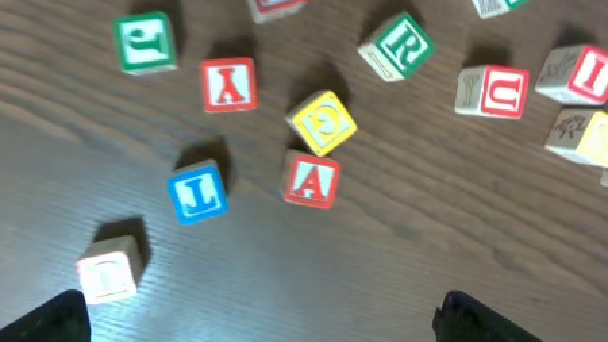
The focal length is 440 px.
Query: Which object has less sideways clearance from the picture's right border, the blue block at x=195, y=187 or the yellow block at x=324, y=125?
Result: the yellow block
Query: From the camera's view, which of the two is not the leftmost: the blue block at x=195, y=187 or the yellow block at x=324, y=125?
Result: the yellow block
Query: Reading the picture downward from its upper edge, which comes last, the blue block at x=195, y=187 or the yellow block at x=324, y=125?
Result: the blue block
